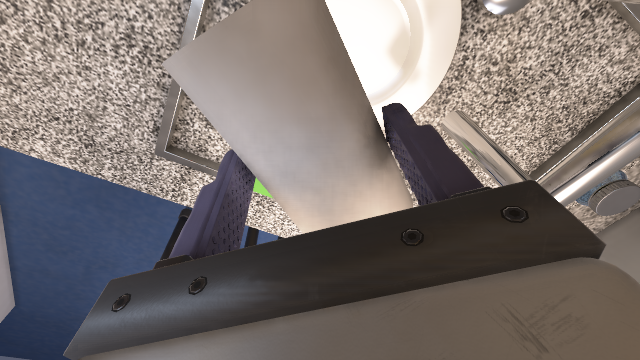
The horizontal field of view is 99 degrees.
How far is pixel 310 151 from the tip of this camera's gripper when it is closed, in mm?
43

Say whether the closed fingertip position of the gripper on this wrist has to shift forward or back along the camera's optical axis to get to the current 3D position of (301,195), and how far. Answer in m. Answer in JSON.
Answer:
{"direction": "back", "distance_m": 0.028}

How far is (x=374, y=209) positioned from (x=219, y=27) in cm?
9.7

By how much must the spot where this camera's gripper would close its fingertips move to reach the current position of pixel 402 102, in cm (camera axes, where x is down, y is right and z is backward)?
(-8.5, 11.5, -22.6)

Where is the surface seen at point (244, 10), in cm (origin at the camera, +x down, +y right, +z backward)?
(-5.1, -2.3, -8.3)

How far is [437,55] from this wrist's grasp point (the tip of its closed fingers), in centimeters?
27.7

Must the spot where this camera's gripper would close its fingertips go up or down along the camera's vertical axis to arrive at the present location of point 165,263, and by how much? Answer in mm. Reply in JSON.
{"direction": "down", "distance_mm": 47}

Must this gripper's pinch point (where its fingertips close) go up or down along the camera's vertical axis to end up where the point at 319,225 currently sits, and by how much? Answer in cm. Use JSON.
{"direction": "down", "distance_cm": 4.3}

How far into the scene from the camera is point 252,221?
518 mm

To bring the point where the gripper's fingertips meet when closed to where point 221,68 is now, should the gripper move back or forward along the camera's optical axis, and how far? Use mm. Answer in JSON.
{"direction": "back", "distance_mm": 61}

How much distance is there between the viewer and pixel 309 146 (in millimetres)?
109

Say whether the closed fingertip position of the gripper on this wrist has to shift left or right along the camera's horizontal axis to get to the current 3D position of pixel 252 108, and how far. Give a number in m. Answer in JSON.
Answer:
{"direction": "left", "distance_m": 0.021}

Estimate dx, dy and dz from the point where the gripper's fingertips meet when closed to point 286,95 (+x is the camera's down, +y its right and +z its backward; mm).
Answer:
(-9, -9, 54)

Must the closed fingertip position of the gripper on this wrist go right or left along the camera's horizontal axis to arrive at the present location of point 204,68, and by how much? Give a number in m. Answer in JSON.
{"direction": "left", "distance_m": 0.035}

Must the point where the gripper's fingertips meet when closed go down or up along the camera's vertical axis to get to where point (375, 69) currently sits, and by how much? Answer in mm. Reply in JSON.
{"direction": "up", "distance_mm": 123}

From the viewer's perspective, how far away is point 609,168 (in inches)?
6.28

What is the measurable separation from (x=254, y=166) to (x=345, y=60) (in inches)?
2.31

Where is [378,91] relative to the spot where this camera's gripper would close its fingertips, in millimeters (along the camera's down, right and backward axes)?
(-99, 82, -223)

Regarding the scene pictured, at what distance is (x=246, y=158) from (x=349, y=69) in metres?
0.06

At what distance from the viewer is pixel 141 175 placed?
0.44 meters
